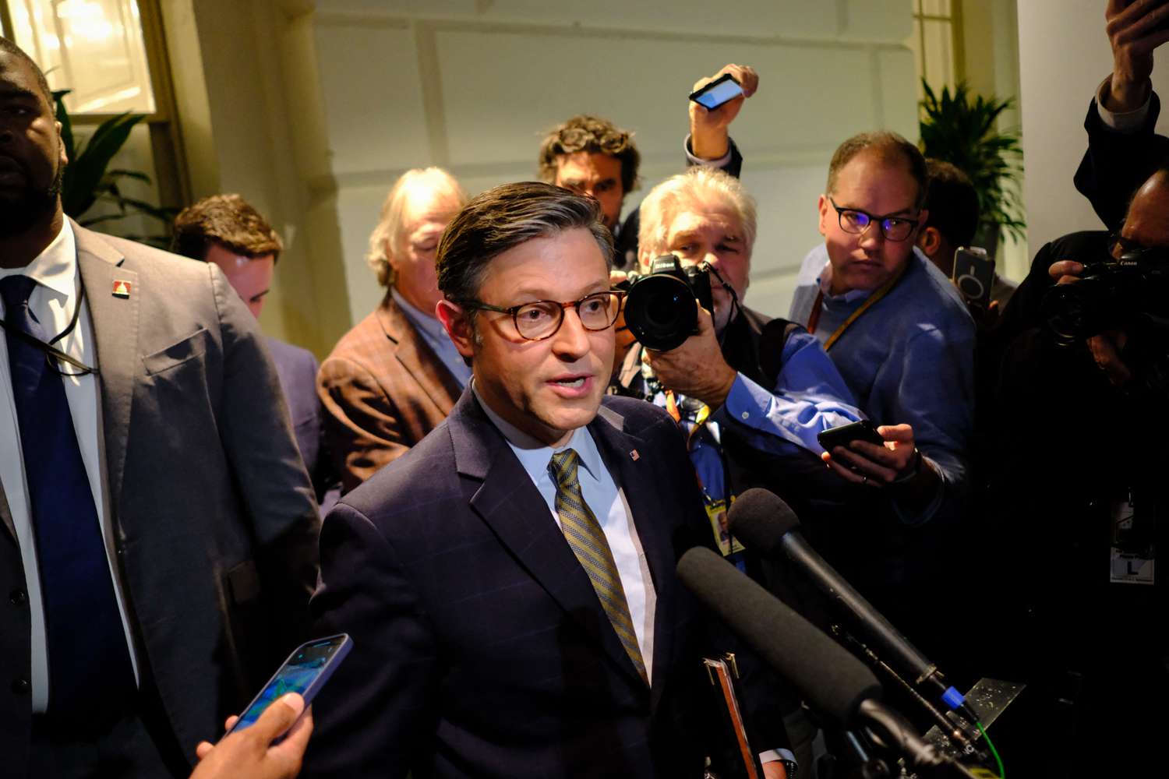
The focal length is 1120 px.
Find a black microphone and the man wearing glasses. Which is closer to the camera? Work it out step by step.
Black microphone: at (785, 538), depth ≈ 96.1 cm
Man wearing glasses: at (892, 380), depth ≈ 182.9 cm
Depths: 96.1 < 182.9
Answer: black microphone
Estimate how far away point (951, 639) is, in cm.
180.9
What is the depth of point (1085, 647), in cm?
158.1
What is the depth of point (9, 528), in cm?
141.2
